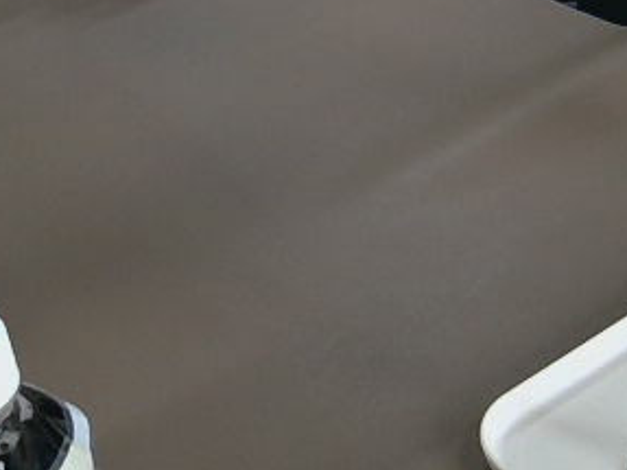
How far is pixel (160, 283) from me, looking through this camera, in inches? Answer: Its depth is about 24.1 in.
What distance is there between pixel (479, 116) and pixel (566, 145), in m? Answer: Just about 0.069 m.
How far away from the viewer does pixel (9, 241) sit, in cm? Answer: The depth is 67.1 cm.
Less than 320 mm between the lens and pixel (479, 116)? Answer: Nope
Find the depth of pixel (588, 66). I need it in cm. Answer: The depth is 75.4 cm.
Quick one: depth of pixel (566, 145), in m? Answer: It's about 0.676 m away.
